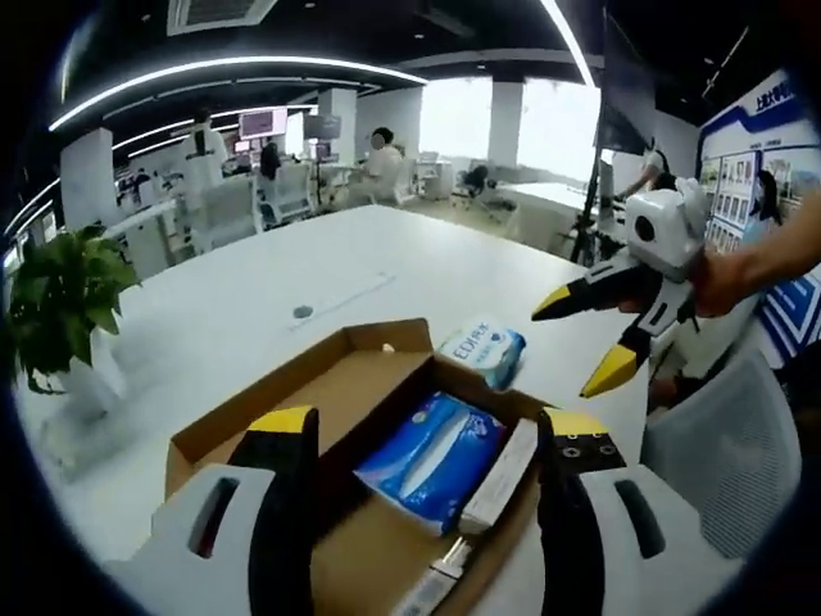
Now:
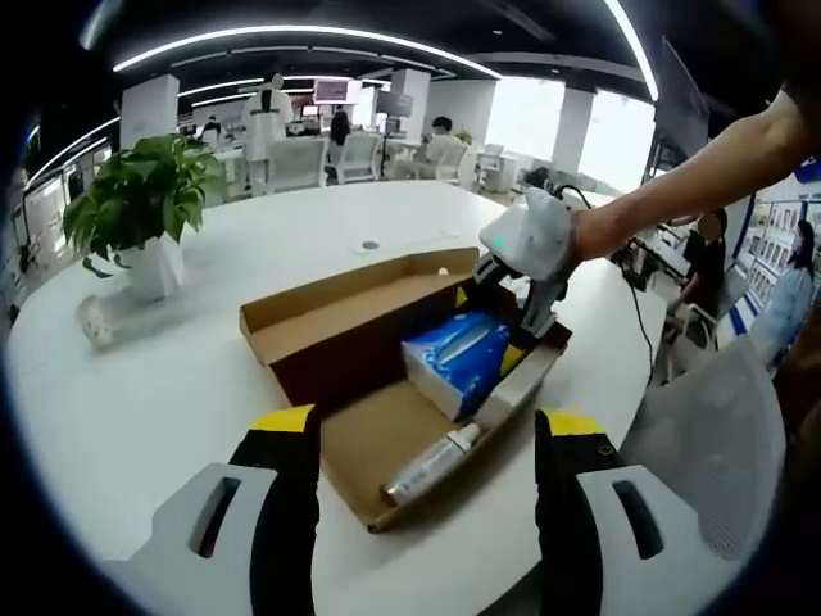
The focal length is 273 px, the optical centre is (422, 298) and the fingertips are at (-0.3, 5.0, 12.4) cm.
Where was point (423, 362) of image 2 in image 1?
[387, 496]
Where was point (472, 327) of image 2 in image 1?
[437, 429]
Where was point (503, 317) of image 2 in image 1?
[473, 399]
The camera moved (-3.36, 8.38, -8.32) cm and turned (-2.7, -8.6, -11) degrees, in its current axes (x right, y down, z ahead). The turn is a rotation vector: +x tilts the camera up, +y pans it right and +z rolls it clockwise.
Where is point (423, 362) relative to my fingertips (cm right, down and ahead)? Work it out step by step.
Same point in image 1: (387, 496)
Lens distortion: too large to triangulate
Estimated depth ≈ 28.3 cm
Right of the camera ≈ 0.2 cm
Down from the camera ≈ 6.8 cm
From the fingertips = (right, down, depth) - fingertips = (0.2, 6.8, 28.3) - (-0.3, 5.0, 12.4) = (0.5, 1.8, 15.9) cm
Between the fingers? no
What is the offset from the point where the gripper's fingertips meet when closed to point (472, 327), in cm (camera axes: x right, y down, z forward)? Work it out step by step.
Same point in image 1: (437, 429)
Lens distortion: too large to triangulate
Estimated depth ≈ 32.1 cm
Right of the camera ≈ 6.0 cm
Down from the camera ≈ 3.6 cm
From the fingertips = (right, down, depth) - fingertips = (6.0, 3.6, 32.1) - (-0.3, 5.0, 12.4) = (6.3, -1.4, 19.7) cm
Between the fingers? no
